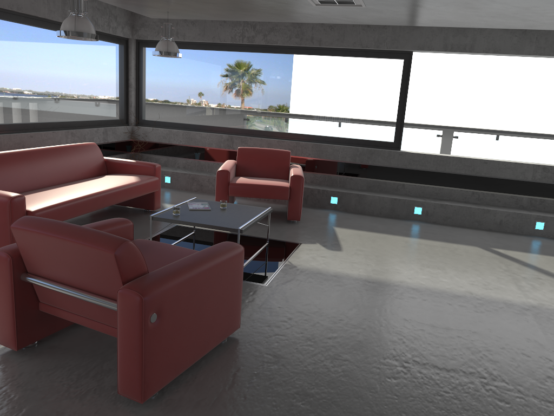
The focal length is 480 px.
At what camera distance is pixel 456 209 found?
700 cm

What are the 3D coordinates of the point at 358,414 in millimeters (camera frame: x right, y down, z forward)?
(449, 1127, 2626)

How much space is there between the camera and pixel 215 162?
8.32 m

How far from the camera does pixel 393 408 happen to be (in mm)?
2694

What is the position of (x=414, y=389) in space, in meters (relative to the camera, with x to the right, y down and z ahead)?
(0.83, 1.09, 2.89)

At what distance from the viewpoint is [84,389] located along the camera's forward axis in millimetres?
2668

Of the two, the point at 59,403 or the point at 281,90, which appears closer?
the point at 59,403

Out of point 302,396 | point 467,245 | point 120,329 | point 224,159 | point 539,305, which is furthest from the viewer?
point 224,159

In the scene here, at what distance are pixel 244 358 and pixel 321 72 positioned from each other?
18.5ft

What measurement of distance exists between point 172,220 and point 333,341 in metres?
2.08

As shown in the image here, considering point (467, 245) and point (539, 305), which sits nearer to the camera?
point (539, 305)

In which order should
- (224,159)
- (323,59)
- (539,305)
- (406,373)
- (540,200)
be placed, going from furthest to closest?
1. (224,159)
2. (323,59)
3. (540,200)
4. (539,305)
5. (406,373)

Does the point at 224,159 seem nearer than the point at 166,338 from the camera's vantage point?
No

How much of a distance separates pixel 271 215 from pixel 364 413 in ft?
14.4

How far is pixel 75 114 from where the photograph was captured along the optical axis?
7.36 m

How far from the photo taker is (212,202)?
218 inches

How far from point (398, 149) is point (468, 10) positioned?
2881 millimetres

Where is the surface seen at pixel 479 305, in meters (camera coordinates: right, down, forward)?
(1.77, 0.86, 4.20)

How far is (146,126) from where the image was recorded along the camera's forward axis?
8.67 meters

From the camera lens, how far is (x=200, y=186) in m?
8.06

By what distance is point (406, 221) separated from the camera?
710 cm

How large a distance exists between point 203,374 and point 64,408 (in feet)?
2.54

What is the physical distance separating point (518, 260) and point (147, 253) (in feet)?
14.2
